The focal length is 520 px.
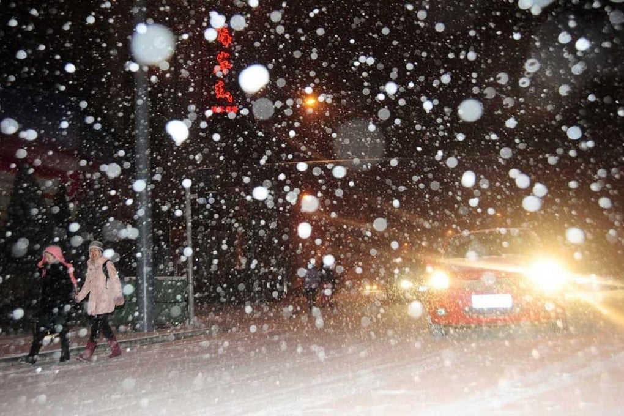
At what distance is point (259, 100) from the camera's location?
23.7 meters

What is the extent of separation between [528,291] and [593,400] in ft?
8.98

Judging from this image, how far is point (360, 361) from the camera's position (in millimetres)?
5742

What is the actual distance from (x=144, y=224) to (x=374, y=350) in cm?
560

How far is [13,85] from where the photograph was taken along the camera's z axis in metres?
12.8

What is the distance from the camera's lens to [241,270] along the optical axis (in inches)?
865

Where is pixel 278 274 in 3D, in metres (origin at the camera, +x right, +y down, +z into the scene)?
(-1.56, 3.08, 24.05)

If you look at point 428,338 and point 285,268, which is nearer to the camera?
point 428,338

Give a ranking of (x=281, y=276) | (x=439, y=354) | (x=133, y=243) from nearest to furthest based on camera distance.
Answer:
(x=439, y=354), (x=133, y=243), (x=281, y=276)

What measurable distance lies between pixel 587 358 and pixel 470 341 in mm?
1746

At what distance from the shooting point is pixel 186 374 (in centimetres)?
546

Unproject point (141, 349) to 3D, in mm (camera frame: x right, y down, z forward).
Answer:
(-2589, 2145, 7922)

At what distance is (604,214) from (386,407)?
3809 cm

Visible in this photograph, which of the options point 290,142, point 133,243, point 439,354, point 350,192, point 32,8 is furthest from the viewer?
point 350,192

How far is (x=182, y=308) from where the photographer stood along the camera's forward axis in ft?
37.4

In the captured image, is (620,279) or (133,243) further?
(620,279)

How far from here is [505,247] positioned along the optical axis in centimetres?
702

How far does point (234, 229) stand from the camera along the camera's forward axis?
2569 centimetres

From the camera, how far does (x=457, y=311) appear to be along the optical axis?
21.8ft

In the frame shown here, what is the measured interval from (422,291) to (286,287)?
15.3 metres

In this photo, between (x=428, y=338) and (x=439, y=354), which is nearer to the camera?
(x=439, y=354)

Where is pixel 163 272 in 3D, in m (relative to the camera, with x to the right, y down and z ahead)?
(-5.32, 2.31, 18.75)

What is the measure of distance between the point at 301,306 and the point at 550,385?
13840mm
